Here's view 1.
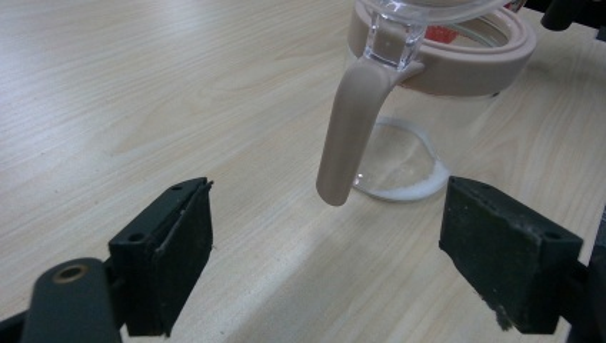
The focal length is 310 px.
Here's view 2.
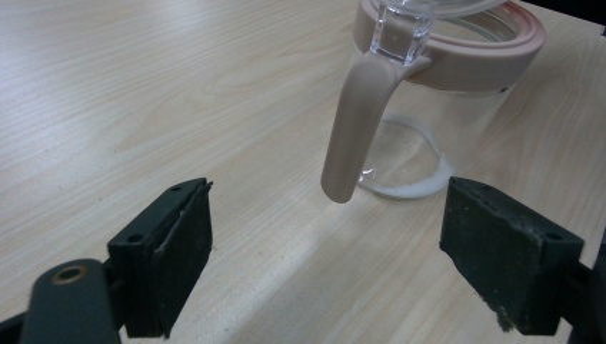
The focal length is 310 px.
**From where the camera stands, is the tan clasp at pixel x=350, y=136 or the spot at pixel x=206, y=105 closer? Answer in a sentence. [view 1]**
Depth-wise, of the tan clasp at pixel x=350, y=136 and the spot at pixel x=206, y=105, the nearer is the tan clasp at pixel x=350, y=136.

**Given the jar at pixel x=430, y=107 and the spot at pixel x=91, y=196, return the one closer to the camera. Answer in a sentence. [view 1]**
Comparing the jar at pixel x=430, y=107 with the spot at pixel x=91, y=196, the nearer to the camera is the jar at pixel x=430, y=107.

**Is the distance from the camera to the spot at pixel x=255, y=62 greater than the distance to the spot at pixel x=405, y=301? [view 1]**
yes

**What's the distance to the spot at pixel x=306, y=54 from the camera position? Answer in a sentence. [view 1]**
Looking through the camera, the spot at pixel x=306, y=54 is about 28.9 centimetres away.

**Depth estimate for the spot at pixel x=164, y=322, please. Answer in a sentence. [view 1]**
Judging by eye, the spot at pixel x=164, y=322 is 6.9 centimetres from the camera.

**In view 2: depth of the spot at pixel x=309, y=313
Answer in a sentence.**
The spot at pixel x=309, y=313 sits 13.7 centimetres from the camera.

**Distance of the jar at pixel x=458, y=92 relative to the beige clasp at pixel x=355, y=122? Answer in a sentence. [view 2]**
Measured point to point, the beige clasp at pixel x=355, y=122 and the jar at pixel x=458, y=92 are 4.5 centimetres apart.

